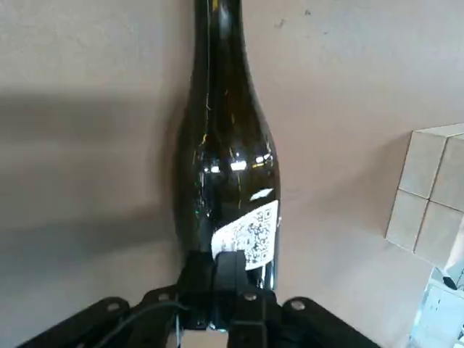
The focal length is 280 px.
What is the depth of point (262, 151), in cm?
18.5
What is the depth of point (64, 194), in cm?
20.0
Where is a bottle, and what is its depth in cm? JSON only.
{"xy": [226, 172], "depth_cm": 17.8}
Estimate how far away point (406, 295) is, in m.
0.66
